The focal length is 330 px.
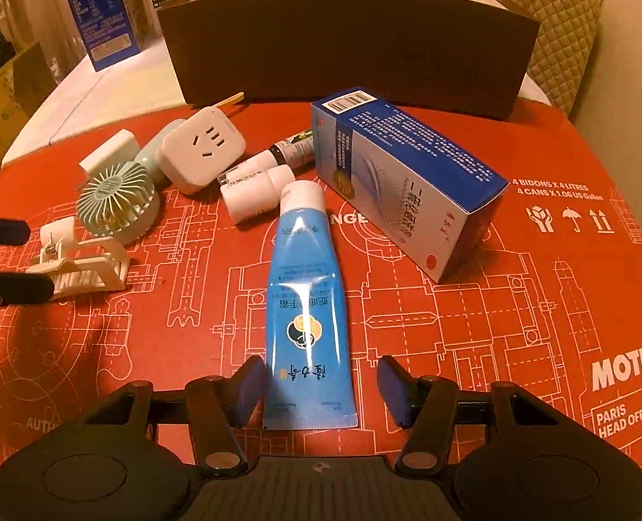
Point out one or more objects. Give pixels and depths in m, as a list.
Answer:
- blue tube [306,305]: 0.171 m
- brown box [349,50]: 0.250 m
- tabletop [524,332]: 0.168 m

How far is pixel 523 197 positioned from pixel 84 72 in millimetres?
714

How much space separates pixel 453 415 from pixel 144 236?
0.226 meters

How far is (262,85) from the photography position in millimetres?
291

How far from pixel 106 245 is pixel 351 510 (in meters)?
0.213

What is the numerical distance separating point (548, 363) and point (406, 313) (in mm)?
94

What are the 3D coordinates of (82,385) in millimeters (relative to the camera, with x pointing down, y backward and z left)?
(75, -159, 149)

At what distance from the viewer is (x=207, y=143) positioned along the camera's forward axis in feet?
0.719

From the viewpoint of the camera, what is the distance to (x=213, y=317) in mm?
184

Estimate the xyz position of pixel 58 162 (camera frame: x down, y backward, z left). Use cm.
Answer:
(-12.2, -29.3, 30.8)

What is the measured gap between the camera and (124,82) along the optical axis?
0.381m

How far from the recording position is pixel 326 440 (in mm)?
145

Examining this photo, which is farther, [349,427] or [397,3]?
[397,3]

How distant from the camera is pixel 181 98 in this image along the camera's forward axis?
0.327 metres

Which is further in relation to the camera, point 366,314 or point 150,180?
point 150,180

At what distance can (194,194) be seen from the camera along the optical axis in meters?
0.239

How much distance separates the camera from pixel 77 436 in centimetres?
5.1
